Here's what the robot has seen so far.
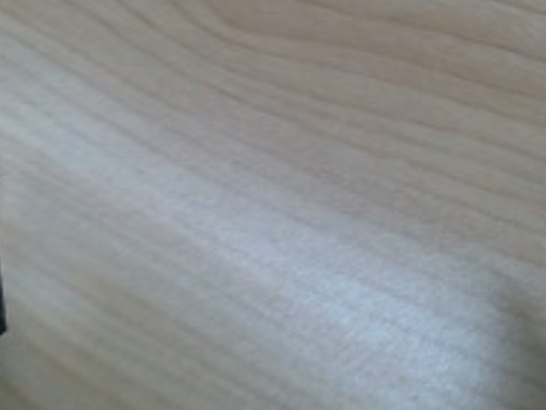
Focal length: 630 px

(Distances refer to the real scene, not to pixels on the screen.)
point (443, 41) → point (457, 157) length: 2.9 cm
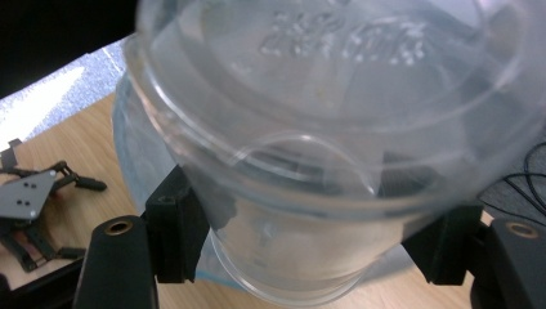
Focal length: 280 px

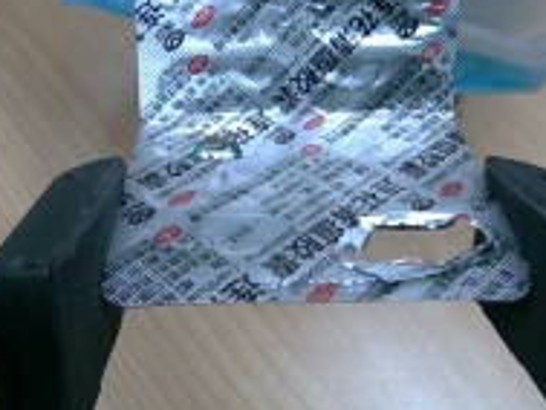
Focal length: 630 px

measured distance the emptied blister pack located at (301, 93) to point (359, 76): 0.9 cm
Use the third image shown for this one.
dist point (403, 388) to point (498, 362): 4.4 cm
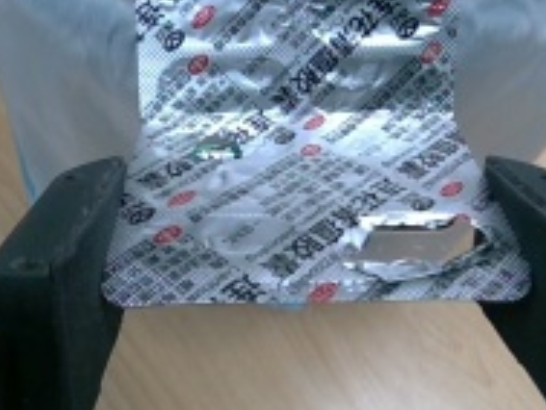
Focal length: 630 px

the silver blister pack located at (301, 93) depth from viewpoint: 9.6 cm
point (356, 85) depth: 9.5 cm
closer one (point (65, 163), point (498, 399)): point (65, 163)
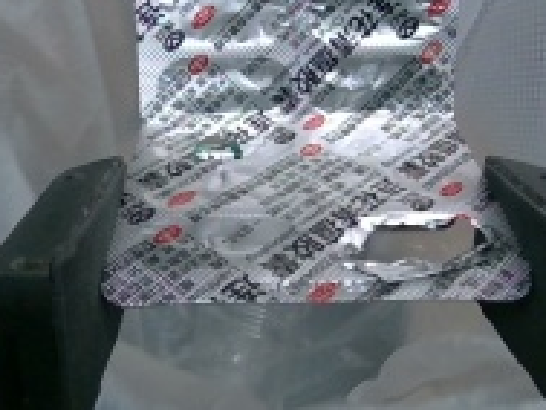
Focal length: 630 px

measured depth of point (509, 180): 9.0 cm
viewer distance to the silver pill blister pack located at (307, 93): 9.6 cm
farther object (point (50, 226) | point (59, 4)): point (59, 4)
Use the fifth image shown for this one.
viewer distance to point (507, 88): 25.7 cm
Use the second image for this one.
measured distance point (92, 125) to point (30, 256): 24.1 cm
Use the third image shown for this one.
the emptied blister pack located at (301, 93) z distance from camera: 9.6 cm
